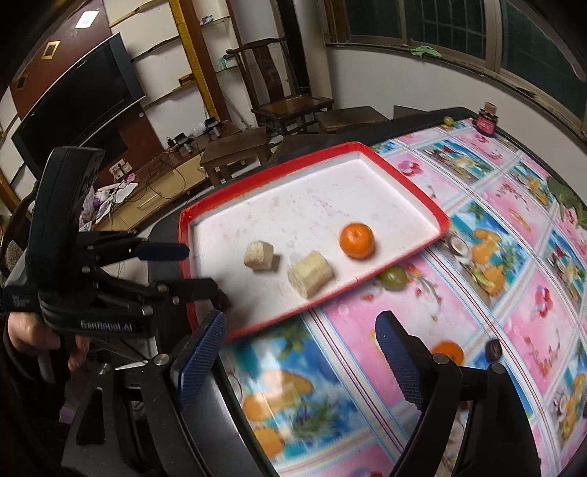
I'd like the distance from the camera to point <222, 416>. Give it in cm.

Around 16.2 centimeters.

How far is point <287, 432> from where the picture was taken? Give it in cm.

Around 15.1 centimeters.

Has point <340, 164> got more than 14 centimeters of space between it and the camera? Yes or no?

Yes.

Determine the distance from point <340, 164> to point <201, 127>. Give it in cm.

Around 173.5 centimeters.

